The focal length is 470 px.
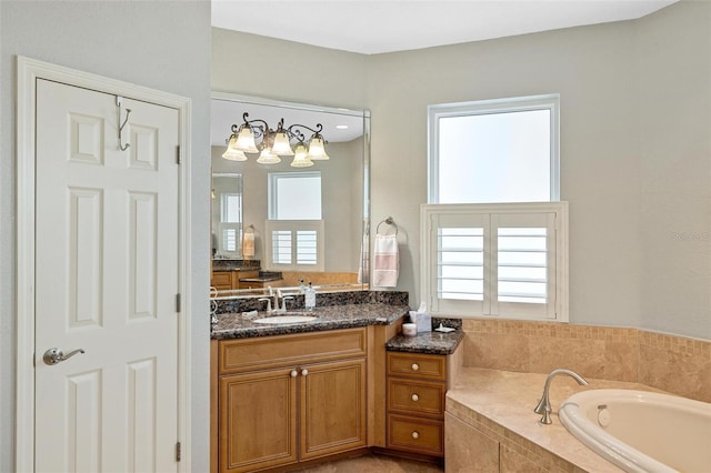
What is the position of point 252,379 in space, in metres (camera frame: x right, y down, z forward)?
(-0.56, 0.77, 2.57)

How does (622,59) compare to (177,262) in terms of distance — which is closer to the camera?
(177,262)

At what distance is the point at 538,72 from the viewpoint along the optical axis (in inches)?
126

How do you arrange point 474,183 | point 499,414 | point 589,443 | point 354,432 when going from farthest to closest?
point 474,183 > point 354,432 > point 499,414 > point 589,443

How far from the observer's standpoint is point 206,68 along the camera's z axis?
2.33 metres

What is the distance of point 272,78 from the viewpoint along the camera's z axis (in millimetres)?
3264

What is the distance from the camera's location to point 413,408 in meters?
2.83

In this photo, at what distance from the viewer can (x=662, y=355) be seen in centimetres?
282

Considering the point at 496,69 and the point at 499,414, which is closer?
the point at 499,414

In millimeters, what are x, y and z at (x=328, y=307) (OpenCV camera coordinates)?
(-192, 497, 3340)

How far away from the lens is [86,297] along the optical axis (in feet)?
6.21

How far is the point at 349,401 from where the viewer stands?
2836 mm

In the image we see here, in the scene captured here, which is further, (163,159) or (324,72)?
(324,72)

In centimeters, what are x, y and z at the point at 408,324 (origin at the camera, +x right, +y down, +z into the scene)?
(35, 58, 312)

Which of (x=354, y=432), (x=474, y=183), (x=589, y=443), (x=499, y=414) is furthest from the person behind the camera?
(x=474, y=183)

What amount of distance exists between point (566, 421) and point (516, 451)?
28 centimetres

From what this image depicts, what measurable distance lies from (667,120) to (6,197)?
3350 mm

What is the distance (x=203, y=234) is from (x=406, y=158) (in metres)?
1.68

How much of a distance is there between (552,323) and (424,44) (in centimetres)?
212

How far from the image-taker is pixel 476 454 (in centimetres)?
244

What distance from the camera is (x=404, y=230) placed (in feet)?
11.3

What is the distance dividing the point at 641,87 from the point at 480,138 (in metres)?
1.02

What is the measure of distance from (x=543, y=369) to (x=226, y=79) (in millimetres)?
2835
